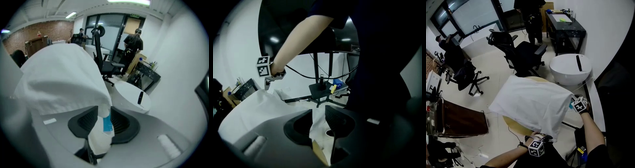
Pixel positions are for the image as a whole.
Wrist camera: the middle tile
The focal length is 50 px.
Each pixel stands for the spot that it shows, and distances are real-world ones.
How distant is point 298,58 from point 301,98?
88.5 centimetres

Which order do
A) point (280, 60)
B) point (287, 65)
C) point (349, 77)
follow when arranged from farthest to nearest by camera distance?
point (349, 77) → point (287, 65) → point (280, 60)

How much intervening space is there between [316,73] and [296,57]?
0.419 metres

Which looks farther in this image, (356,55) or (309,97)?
(309,97)

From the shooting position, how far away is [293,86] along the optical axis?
936 mm

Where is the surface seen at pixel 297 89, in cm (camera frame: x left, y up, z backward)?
(44.2, -16.1, -99.8)

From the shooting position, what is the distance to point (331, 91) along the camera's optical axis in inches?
19.91

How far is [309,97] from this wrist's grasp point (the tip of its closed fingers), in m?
1.130

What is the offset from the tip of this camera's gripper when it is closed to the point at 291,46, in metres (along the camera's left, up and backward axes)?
(0.105, 0.182, -0.032)

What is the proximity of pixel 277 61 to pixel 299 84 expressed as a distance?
2.646ft

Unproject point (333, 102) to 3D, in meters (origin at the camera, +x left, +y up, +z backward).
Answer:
(-0.317, -0.424, -0.963)

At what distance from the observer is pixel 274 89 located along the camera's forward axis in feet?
2.507

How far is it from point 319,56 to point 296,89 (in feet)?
2.605

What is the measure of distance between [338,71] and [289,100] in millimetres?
1332

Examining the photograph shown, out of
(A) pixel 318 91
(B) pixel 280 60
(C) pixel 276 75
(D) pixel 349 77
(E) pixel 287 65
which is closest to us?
(B) pixel 280 60

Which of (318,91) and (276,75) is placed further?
(318,91)

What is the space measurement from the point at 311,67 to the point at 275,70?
0.678 meters

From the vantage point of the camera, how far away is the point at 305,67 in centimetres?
80.9

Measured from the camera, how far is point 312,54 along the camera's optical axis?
71.3cm

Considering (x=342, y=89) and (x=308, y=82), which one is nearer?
(x=342, y=89)

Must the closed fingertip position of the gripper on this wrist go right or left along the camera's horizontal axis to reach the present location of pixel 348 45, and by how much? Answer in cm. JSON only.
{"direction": "right", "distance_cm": 28.6}

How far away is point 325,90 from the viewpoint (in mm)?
547

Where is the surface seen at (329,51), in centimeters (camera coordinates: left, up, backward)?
(-10.0, 26.9, -38.0)

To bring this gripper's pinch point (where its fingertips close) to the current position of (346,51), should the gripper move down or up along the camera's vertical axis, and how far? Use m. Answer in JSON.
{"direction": "up", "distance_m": 0.359}

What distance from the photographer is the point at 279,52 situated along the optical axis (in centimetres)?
15.7

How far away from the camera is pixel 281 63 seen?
0.183 metres

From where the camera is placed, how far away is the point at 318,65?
849mm
